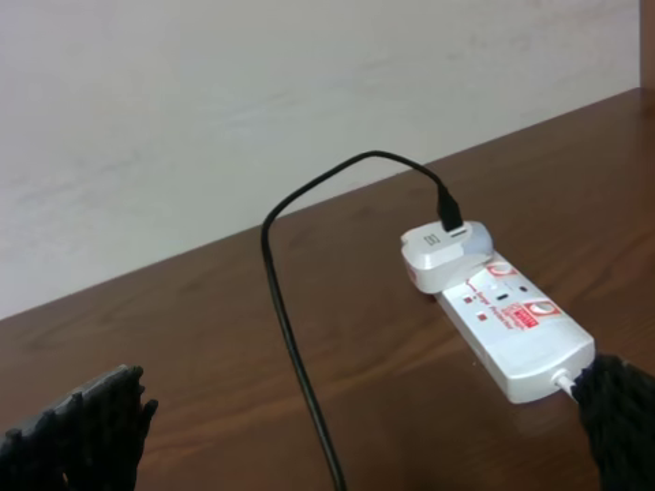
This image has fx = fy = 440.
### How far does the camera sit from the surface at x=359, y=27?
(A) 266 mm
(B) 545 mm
B

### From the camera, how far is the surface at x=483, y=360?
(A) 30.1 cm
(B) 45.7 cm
A

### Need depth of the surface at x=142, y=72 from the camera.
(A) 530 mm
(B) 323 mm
A

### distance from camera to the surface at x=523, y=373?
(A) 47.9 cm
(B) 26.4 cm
B

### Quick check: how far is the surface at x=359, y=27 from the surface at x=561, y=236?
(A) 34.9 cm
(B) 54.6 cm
A

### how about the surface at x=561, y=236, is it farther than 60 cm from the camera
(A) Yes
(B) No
B

